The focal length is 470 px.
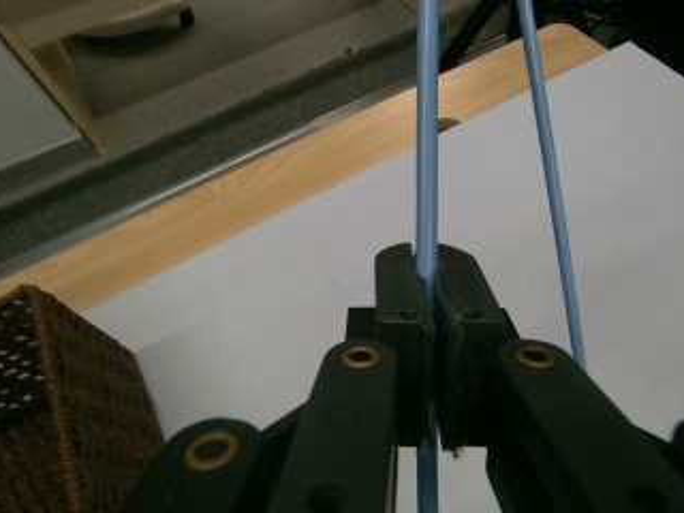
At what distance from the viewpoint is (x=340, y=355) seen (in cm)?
7.3

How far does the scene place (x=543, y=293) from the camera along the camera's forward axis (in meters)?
0.369

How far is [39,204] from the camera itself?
133.0 centimetres

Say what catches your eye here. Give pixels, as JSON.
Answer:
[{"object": "blue wire hanger", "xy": [426, 140]}]

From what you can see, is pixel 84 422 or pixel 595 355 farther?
pixel 595 355

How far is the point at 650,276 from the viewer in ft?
1.191

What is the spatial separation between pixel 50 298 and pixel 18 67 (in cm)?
111.8

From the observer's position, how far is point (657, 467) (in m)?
0.048

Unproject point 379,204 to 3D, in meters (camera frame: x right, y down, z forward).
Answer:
(0.036, -0.049, 0.436)

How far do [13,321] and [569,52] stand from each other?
598 mm

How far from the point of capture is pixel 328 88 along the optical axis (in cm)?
144.4

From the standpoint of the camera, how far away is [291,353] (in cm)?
37.1

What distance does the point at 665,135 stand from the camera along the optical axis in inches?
17.09

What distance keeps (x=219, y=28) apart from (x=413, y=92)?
52.40 inches

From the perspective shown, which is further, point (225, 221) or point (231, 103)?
point (231, 103)

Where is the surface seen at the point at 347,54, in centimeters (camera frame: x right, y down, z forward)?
(1.9, -63.5, 145.8)

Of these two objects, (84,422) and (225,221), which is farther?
(225,221)

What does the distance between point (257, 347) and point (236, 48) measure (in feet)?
4.664
